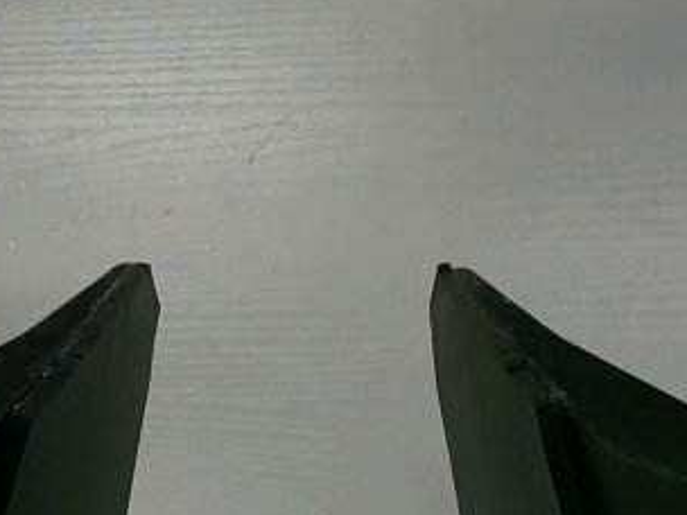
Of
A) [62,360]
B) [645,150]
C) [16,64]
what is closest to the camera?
[62,360]

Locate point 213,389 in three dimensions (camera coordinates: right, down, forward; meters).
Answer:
(-0.045, 0.045, 0.312)

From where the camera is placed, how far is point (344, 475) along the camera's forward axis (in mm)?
304

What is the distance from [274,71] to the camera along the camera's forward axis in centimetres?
31.3

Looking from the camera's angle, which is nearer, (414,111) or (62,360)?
(62,360)

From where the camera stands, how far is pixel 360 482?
303 mm

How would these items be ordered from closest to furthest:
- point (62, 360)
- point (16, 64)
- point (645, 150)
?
point (62, 360), point (645, 150), point (16, 64)

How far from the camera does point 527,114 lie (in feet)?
0.982

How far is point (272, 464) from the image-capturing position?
0.308 meters

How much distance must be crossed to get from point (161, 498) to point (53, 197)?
0.114m

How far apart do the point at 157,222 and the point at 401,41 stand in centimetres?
10.8

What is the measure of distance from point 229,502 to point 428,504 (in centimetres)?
6.7

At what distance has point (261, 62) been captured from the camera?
1.030ft

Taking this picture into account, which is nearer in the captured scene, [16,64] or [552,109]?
[552,109]

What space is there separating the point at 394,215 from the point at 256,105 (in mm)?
63

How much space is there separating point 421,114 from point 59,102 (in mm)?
135

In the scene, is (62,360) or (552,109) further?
(552,109)

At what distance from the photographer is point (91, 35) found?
0.324 metres

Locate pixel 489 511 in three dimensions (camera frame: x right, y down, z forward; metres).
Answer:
(0.017, 0.030, 0.110)

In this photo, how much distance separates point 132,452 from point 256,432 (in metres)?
0.176

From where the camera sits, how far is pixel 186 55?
31.8 centimetres

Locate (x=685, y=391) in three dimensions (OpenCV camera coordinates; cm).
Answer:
(10.6, 4.1, 28.9)

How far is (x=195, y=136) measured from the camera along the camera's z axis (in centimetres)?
31.6
